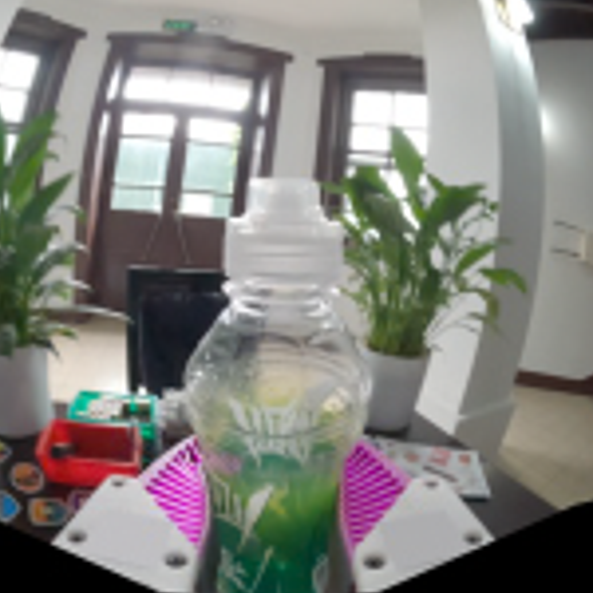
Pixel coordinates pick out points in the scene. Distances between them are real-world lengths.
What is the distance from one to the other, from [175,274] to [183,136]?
2.865 m

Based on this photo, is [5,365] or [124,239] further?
[124,239]

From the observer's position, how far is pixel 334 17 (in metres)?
2.571

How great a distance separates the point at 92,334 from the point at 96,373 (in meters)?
0.875

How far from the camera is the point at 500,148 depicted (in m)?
1.051

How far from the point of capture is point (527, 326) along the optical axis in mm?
1281

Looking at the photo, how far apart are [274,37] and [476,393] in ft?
12.134

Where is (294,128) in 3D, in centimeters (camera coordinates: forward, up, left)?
(322.6, 170.6, -0.3)

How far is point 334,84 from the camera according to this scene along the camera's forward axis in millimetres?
3116

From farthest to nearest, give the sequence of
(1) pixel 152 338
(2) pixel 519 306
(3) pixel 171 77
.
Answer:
(3) pixel 171 77, (2) pixel 519 306, (1) pixel 152 338

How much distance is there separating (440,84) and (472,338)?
1.149 meters

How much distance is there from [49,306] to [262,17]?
12.157 ft

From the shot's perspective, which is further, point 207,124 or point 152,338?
point 207,124

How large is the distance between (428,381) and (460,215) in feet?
3.221

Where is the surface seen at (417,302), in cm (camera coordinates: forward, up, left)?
(60.0, -1.1, -21.9)

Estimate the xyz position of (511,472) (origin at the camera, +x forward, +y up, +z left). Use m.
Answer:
(1.394, -0.947, -1.187)

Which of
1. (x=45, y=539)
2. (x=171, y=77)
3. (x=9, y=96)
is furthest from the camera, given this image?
(x=171, y=77)

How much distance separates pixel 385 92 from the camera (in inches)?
121.28

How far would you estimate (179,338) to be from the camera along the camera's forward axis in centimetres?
92.5

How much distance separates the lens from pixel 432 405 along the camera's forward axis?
1323 millimetres

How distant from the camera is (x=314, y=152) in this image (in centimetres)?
334.0

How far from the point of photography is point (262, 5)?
8.056 ft

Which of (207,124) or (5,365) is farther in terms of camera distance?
(207,124)
